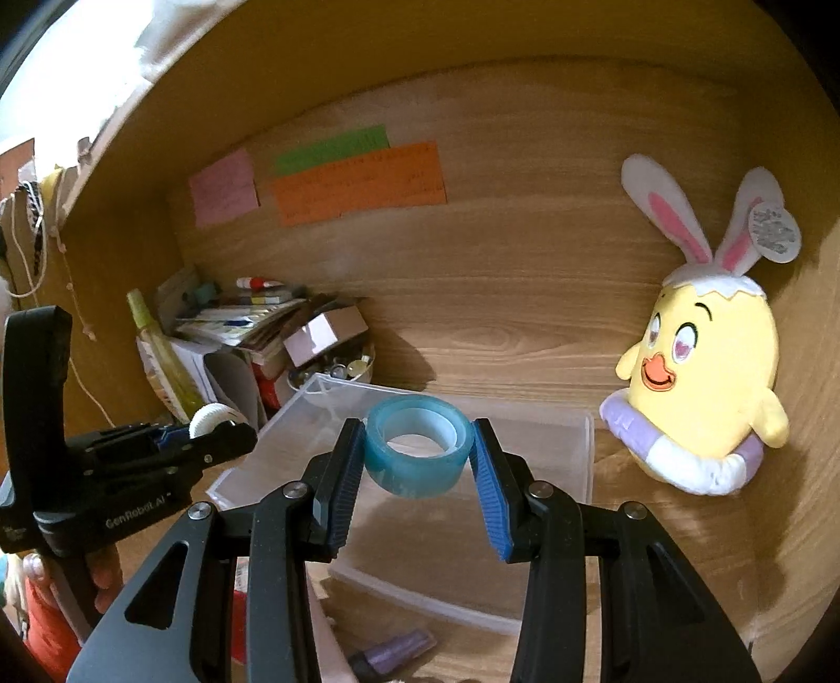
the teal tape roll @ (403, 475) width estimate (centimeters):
3.6
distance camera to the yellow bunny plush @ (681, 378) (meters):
0.170
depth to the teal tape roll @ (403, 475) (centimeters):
10.4
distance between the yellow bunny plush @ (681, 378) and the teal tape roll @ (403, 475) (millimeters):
204
